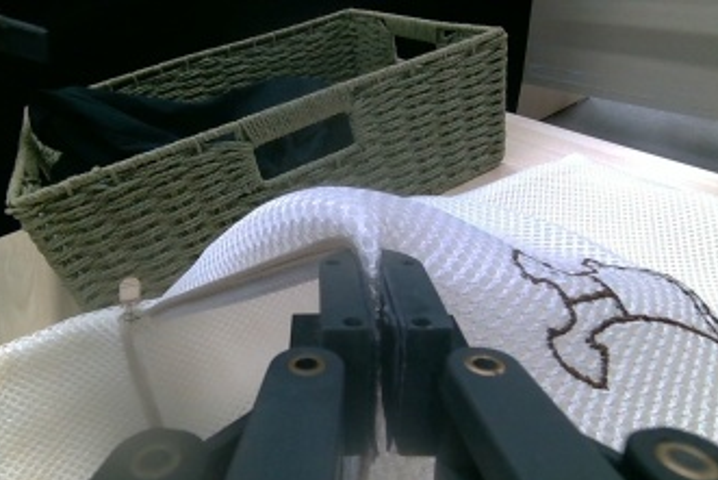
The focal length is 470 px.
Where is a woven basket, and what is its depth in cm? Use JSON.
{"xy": [124, 222], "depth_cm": 31.1}
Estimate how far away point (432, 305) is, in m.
0.084
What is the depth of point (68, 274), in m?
0.310
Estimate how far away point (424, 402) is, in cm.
7.8
